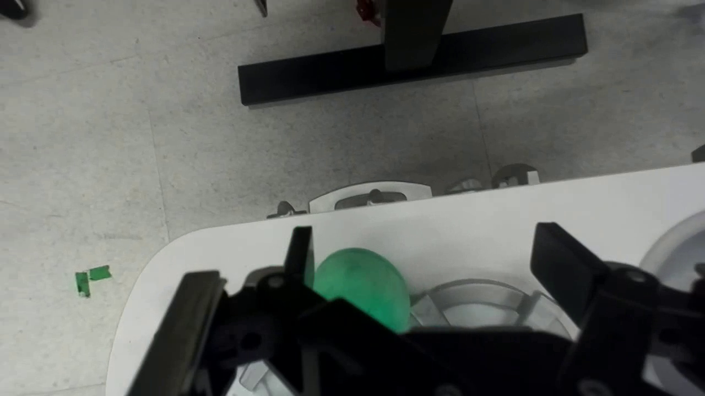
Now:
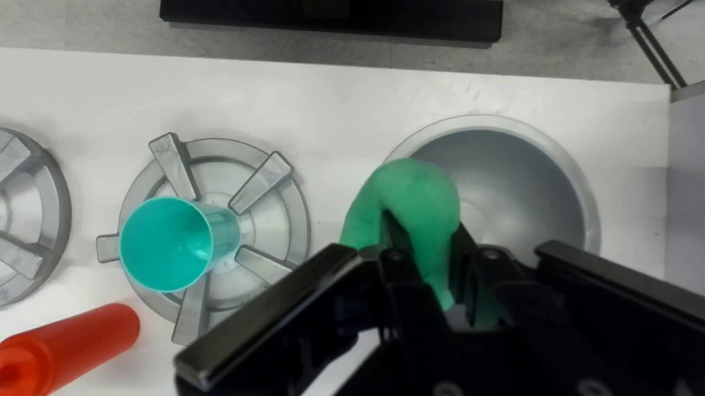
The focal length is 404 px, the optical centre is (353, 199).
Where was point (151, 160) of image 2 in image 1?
hidden
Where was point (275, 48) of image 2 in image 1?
[356, 109]
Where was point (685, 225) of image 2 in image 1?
out of view
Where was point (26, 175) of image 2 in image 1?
hidden
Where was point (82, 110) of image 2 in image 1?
hidden
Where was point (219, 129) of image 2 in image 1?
[446, 265]
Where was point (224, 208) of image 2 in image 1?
hidden
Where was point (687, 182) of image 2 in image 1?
out of view
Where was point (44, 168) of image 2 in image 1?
hidden
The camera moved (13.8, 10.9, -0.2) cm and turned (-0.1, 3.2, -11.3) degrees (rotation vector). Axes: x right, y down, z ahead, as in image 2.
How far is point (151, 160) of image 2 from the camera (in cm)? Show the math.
Match in image 1: hidden, so can't triangulate
Depth ≈ 29.6 cm
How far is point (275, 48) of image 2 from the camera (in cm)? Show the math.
Match in image 1: (356, 109)
Lens distortion: small
Corrected for the turn = (356, 109) rotated by (0.1, -3.2, 11.3) degrees = (351, 108)
Disparity in x = 351 − 275 = 76 px
Pixels from centre = 351 − 353 = -2 px
Depth = (focal length × move right − pixels from centre × move ahead) / disparity = (404 × 13.8 − (-2) × (-0.2)) / 76 = (5575.2 − 0.4) / 76 = 5574.8 / 76 = 73.4 cm
